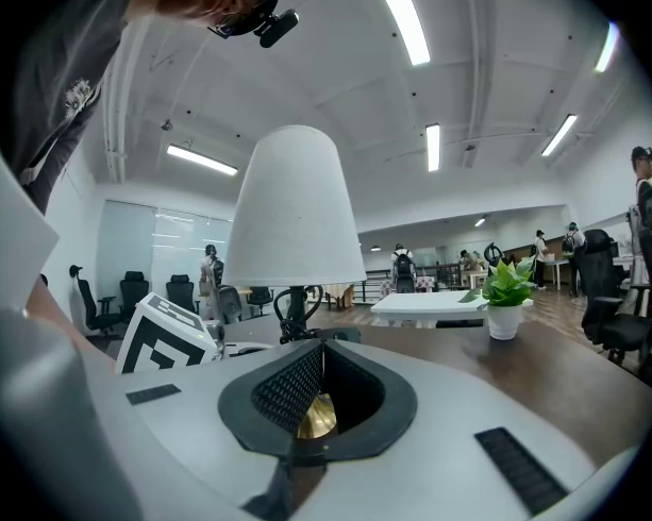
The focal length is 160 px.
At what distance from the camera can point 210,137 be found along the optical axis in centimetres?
217.7

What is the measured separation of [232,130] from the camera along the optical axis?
7.361 feet

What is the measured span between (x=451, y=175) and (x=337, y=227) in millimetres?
4785

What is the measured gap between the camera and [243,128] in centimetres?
225.6

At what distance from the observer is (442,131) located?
7.170ft

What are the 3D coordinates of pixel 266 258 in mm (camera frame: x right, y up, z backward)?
(-44, 1, -116)

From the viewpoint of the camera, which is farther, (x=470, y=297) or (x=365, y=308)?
(x=365, y=308)

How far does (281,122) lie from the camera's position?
89.99 inches

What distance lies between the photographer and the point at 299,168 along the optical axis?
136mm

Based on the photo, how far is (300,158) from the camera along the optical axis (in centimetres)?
13.9

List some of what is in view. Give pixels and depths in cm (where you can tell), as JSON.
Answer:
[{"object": "shade", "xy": [297, 216], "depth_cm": 12.5}, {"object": "potted green plant", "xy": [507, 296]}]

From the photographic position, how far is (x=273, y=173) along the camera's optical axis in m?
0.133

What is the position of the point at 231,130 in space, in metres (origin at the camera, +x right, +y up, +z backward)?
(-1.764, 2.406, -2.245)

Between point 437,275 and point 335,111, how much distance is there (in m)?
5.369

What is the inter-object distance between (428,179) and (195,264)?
5703 millimetres

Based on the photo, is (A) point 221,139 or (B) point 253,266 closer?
(B) point 253,266

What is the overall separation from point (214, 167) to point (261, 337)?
2883 mm

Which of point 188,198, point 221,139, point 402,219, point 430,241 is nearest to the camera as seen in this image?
point 221,139
